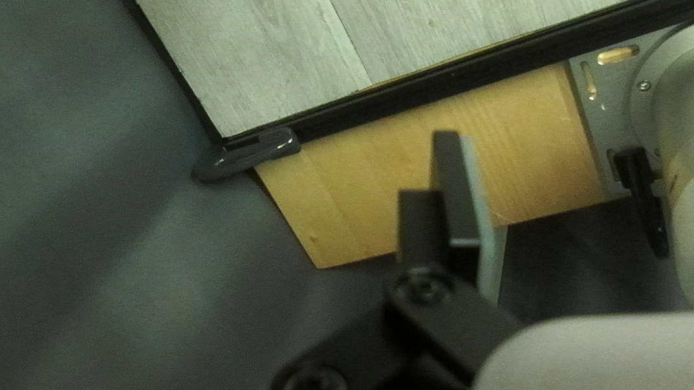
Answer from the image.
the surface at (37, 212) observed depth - 0.49 m.
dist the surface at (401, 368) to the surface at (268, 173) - 0.55 m.
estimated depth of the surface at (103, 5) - 0.58 m.
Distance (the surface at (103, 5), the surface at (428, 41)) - 0.27 m.
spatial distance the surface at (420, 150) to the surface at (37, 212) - 0.29 m.
